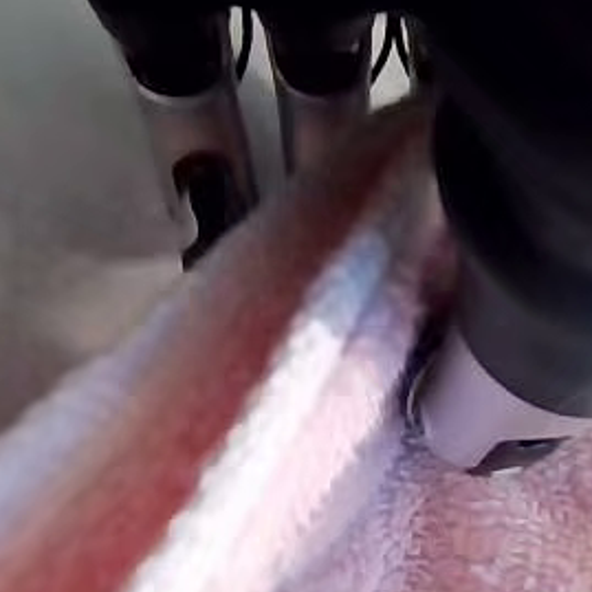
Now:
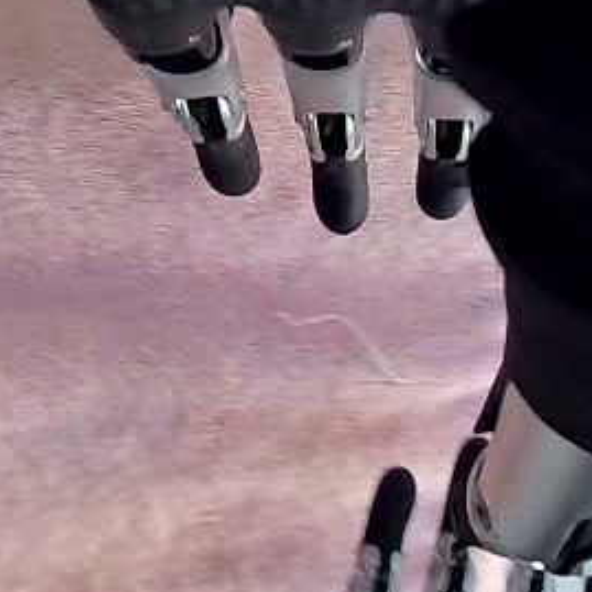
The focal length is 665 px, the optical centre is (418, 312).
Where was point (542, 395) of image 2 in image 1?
on the gripper
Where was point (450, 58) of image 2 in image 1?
on the gripper
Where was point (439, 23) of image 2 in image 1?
on the gripper
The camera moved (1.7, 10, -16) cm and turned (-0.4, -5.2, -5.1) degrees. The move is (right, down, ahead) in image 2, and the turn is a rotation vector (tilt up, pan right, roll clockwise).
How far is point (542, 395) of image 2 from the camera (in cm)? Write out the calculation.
In image 1: it moves with the camera, so can't triangulate
Depth by eye ≈ 9.8 cm
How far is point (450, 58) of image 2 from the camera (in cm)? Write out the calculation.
In image 1: it moves with the camera, so can't triangulate
Depth by eye ≈ 6.9 cm
